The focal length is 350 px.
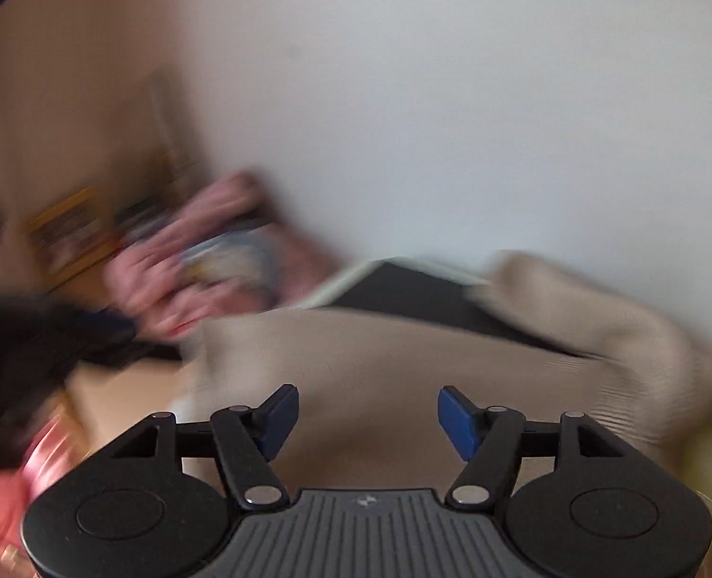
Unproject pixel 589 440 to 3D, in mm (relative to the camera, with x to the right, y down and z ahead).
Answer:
(62, 39, 70)

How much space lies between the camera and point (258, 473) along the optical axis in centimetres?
6.0

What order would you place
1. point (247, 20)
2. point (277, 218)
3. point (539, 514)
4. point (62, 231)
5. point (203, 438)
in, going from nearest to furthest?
1. point (539, 514)
2. point (203, 438)
3. point (247, 20)
4. point (277, 218)
5. point (62, 231)

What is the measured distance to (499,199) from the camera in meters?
0.295

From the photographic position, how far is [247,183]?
1.704 feet

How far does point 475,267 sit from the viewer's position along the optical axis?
348 millimetres

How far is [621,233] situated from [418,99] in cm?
21.8

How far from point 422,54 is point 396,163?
0.394 feet

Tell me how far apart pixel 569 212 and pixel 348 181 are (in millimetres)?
246

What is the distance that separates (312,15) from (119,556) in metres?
0.432

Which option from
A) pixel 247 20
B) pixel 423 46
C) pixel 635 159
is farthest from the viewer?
pixel 247 20

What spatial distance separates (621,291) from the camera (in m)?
0.248

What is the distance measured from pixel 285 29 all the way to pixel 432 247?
31.5cm

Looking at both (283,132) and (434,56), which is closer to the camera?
(434,56)

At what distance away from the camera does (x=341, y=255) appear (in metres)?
0.468

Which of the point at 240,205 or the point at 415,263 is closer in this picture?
the point at 415,263

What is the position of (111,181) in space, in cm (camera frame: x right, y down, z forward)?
(-74.3, -34.1, 83.5)

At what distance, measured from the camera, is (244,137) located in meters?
0.468

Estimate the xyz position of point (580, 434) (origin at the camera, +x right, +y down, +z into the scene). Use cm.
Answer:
(6.0, 3.8, 7.3)

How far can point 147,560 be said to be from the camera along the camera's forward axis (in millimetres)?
32

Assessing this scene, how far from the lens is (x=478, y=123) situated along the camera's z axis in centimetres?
26.8

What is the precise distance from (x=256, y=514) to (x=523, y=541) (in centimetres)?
4.4

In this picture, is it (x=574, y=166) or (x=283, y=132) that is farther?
(x=283, y=132)
